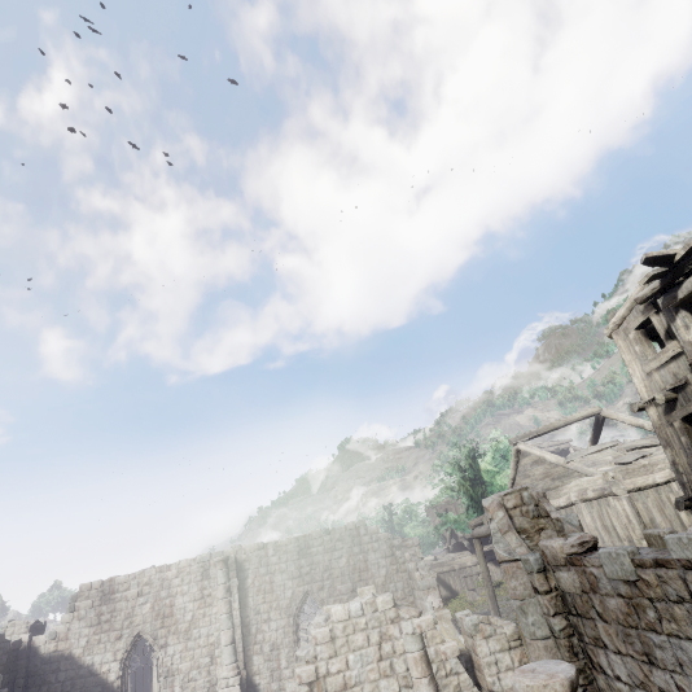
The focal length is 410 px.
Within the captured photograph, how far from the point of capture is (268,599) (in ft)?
66.0

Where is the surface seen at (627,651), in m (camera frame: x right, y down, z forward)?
(4.17, 4.57, 5.94)

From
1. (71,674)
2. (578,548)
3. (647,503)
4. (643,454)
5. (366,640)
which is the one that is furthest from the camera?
(71,674)

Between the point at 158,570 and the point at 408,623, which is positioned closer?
the point at 408,623

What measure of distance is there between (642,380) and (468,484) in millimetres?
19781

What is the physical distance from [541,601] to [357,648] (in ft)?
21.8

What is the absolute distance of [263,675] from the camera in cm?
1861

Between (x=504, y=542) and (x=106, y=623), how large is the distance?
68.2ft

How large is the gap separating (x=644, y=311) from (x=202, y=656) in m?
23.2

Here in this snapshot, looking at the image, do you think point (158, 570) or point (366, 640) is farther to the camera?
point (158, 570)

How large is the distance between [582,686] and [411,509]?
46372mm

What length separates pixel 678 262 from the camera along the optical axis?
1082 cm

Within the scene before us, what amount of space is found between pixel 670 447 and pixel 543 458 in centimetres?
706

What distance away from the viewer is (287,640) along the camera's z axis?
1930 centimetres

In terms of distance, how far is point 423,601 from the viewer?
18.1 meters

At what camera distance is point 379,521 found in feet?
169

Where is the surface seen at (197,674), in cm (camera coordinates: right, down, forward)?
(-706, 1571, 1847)

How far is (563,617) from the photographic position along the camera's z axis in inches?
287

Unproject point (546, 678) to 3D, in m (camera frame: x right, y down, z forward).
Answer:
(1.81, 3.03, 3.59)

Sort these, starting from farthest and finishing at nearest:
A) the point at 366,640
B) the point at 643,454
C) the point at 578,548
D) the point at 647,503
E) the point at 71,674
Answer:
the point at 71,674 → the point at 643,454 → the point at 647,503 → the point at 366,640 → the point at 578,548

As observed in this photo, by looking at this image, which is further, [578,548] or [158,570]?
[158,570]

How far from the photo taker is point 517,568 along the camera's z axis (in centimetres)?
801

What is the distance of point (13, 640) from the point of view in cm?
1806
